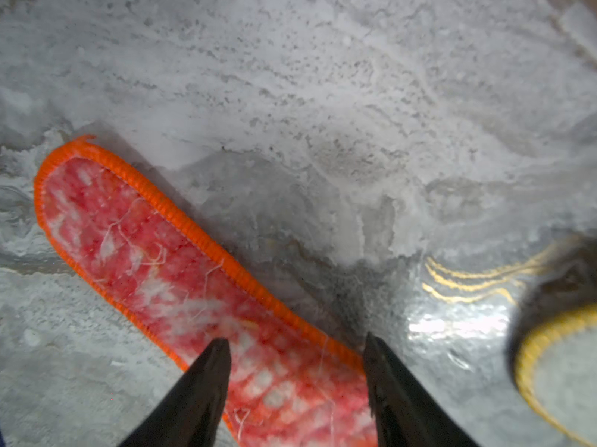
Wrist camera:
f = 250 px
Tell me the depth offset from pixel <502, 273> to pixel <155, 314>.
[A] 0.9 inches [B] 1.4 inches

[A] 0.9 inches

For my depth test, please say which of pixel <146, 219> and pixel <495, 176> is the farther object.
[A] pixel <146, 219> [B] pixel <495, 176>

[A] pixel <146, 219>

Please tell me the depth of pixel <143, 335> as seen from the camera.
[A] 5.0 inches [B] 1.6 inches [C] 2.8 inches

[A] 5.0 inches

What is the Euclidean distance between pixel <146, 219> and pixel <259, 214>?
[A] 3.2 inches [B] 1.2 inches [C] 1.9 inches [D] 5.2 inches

[C] 1.9 inches

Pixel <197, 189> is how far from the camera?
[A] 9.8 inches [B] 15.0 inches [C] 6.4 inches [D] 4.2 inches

[D] 4.2 inches

